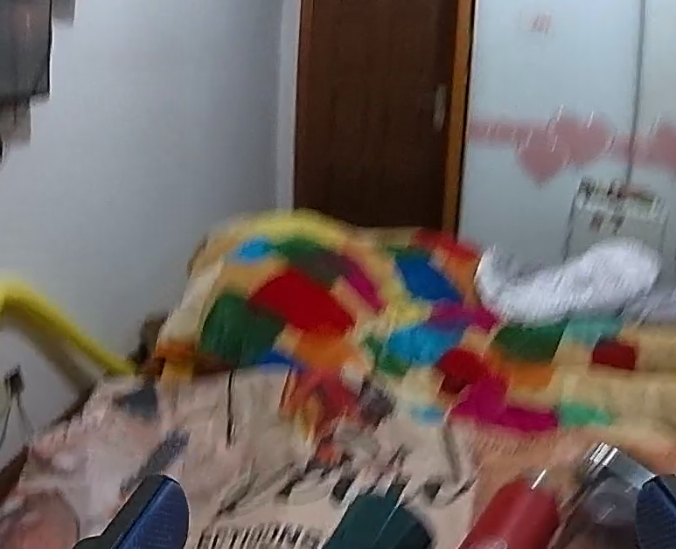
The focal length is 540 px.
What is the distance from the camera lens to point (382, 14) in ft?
8.77

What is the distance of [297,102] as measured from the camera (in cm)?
291.8

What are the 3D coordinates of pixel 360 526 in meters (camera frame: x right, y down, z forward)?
(0.012, 0.176, 0.349)

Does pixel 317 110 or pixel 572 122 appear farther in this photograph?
pixel 317 110

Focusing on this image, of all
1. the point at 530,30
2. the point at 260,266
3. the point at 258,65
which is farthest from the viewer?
the point at 258,65

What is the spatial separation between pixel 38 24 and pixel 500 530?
140.6 cm

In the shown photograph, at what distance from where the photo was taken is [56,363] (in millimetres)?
1404

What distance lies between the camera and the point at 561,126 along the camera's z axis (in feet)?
6.68

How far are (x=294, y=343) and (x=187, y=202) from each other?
1.48 metres

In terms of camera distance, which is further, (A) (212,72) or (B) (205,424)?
(A) (212,72)

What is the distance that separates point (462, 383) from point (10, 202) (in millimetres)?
1172

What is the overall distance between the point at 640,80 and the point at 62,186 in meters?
2.14

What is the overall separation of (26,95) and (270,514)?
1166 millimetres

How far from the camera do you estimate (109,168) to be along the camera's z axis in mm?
1597

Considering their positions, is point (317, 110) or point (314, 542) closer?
point (314, 542)

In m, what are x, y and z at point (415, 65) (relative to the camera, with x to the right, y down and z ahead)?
(0.383, -1.121, 2.698)

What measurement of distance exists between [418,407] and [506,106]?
1.70m

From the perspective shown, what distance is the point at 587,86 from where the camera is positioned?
1.96 metres

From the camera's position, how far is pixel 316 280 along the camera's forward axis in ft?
3.07

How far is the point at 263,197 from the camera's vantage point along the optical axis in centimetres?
289.9

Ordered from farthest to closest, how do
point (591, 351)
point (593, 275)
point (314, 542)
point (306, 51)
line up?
point (306, 51) → point (593, 275) → point (591, 351) → point (314, 542)

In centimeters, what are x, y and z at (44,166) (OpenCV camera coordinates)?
(-81.3, -30.9, 130.4)

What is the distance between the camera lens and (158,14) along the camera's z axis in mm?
1706
